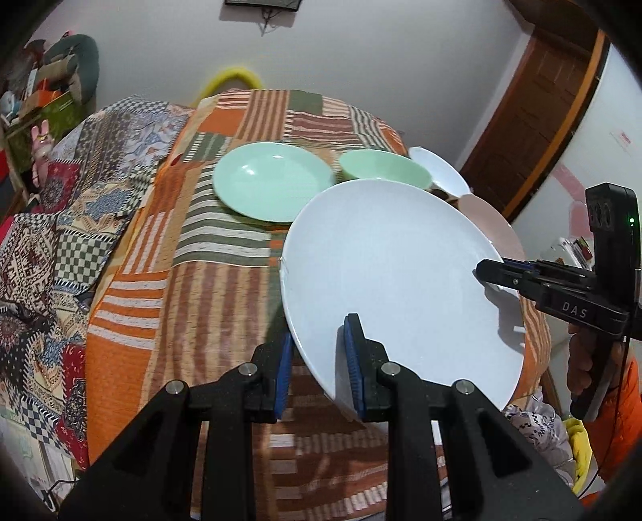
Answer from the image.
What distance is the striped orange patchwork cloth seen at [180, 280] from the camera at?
about 0.230m
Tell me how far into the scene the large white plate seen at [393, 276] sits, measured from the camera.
about 0.156m
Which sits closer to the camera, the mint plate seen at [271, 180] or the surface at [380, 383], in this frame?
the surface at [380, 383]
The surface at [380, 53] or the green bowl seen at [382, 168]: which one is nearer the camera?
the green bowl seen at [382, 168]
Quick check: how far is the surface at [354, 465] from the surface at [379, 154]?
about 0.435m
